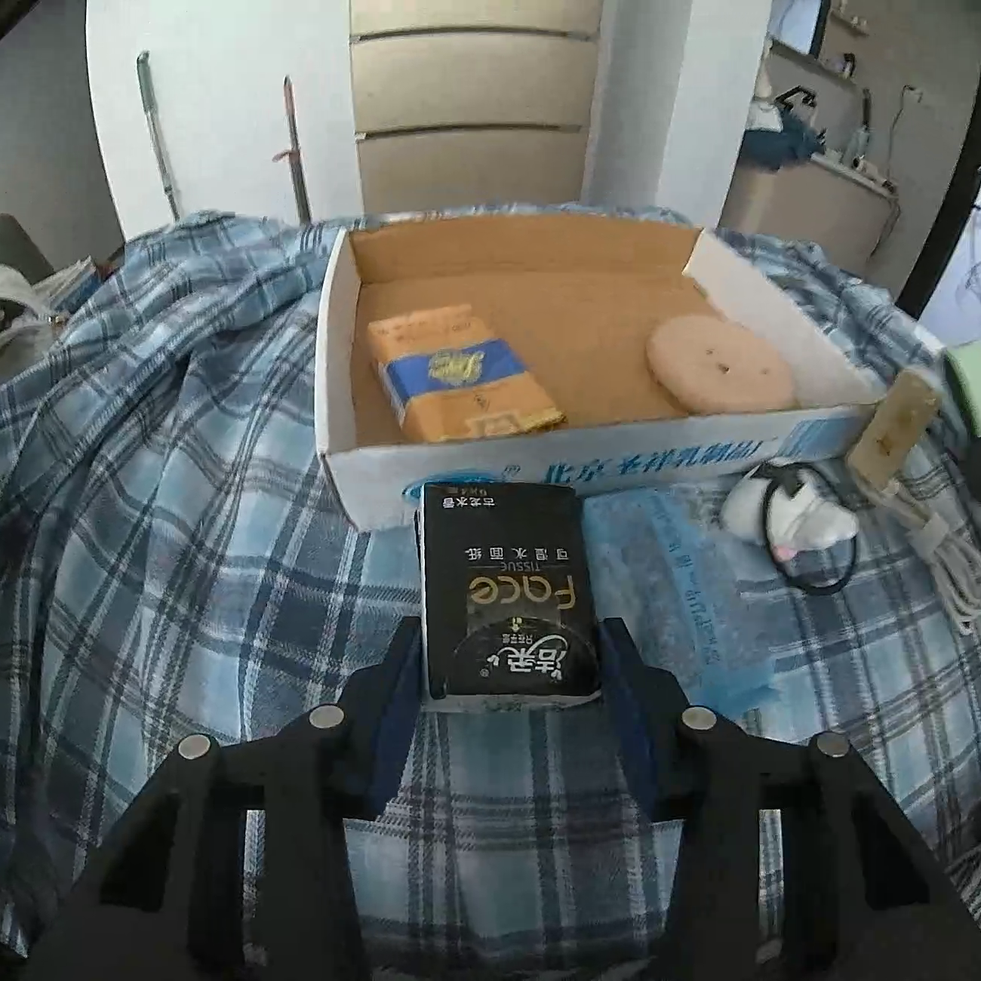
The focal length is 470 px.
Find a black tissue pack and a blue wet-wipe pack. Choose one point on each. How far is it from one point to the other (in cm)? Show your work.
Black tissue pack: at (509, 589), depth ≈ 12.0 cm
Blue wet-wipe pack: at (671, 582), depth ≈ 12.1 cm
Offset across the image ≈ 4.4 cm
Depth offset = 12.1 − 12.0 = 0.1 cm
Straight-line distance = √(offset across the image² + depth offset²) = √(4.4² + 0.1²) = 4.4 cm
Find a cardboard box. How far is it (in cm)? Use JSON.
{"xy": [377, 484], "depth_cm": 13.0}
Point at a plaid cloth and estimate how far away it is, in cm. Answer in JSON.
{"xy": [136, 529], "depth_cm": 14.9}
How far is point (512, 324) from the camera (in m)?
0.229
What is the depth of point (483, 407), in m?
0.165
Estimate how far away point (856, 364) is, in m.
0.244
